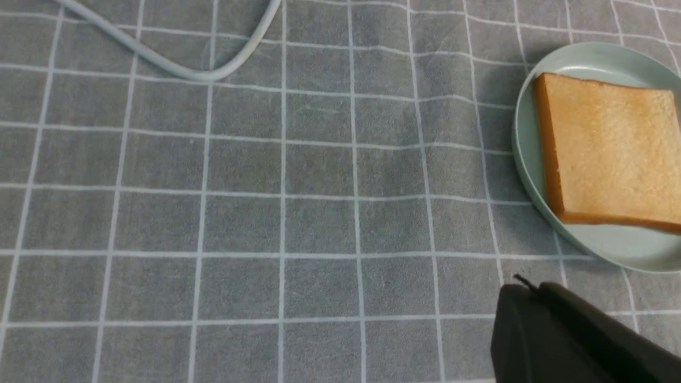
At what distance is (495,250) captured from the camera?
0.323 meters

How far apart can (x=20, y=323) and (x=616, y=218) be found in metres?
0.358

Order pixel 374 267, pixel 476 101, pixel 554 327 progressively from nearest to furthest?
pixel 554 327 < pixel 374 267 < pixel 476 101

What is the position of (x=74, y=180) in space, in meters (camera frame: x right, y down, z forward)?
(-0.151, -0.010, 0.270)

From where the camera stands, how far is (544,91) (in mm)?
345

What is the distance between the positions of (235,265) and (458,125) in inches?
7.11

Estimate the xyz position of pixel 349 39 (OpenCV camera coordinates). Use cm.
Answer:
(0.4, -11.6, 35.1)

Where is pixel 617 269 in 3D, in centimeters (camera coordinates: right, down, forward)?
(19.2, 5.0, 33.8)

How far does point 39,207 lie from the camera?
0.261 metres

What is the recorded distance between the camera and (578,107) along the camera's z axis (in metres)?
0.344

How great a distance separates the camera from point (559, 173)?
0.323 metres

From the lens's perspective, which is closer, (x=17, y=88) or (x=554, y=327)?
(x=554, y=327)

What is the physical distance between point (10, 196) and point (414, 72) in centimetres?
26.6

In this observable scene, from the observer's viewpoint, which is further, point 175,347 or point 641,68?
point 641,68

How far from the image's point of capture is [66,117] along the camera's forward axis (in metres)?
0.280

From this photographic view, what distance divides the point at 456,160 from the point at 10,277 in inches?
10.67

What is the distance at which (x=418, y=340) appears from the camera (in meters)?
0.293

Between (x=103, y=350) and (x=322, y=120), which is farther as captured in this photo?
(x=322, y=120)

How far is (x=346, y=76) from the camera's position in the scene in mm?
340

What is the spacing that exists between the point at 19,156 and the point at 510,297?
0.894 feet

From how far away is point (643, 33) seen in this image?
0.433 m

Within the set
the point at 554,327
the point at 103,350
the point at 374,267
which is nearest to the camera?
the point at 554,327

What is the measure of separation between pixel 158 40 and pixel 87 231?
130mm
